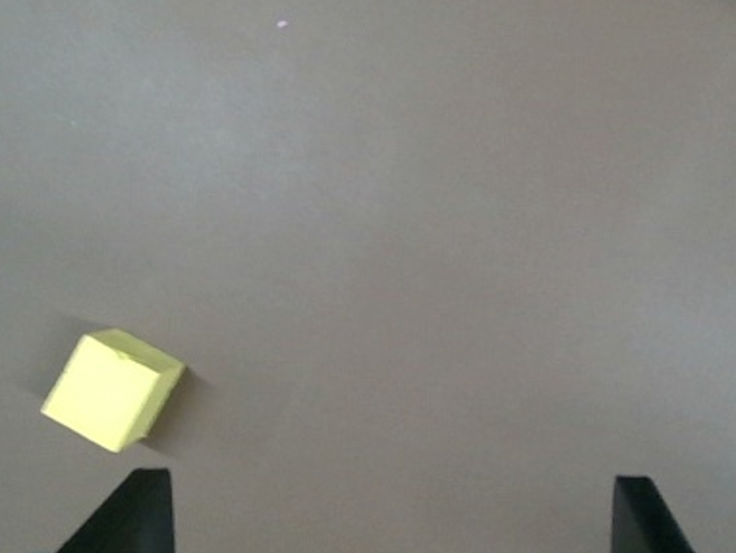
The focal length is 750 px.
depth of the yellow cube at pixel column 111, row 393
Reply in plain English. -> In camera coordinates, the yellow cube at pixel column 111, row 393 has a depth of 52.2 cm.
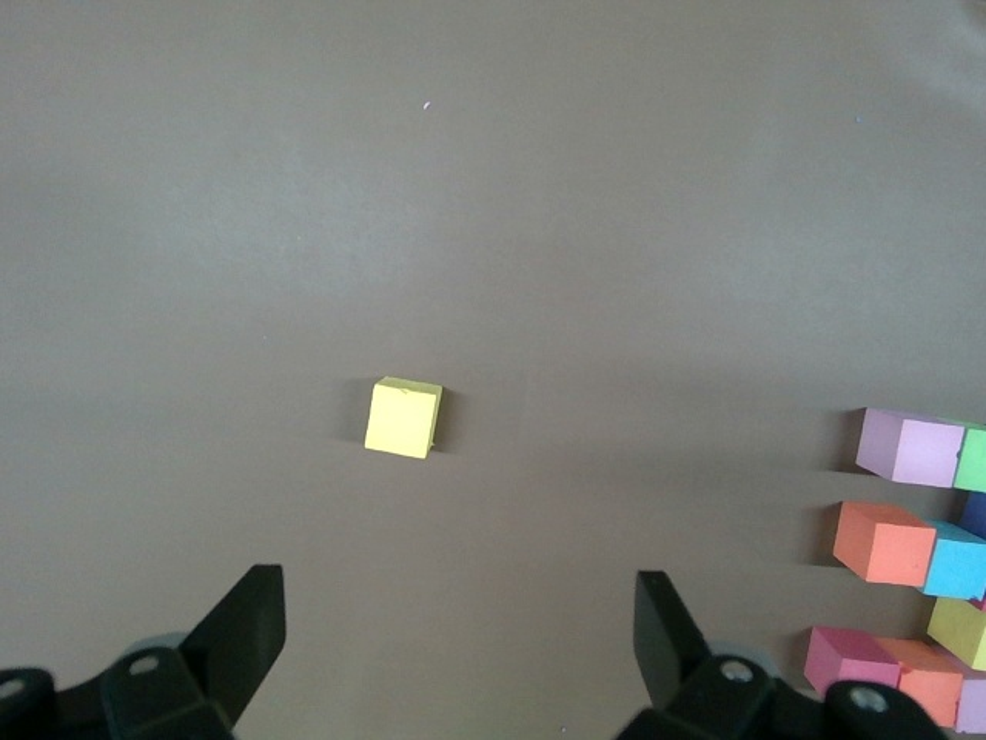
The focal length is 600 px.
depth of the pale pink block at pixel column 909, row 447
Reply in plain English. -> In camera coordinates, the pale pink block at pixel column 909, row 447 has a depth of 56.5 cm.
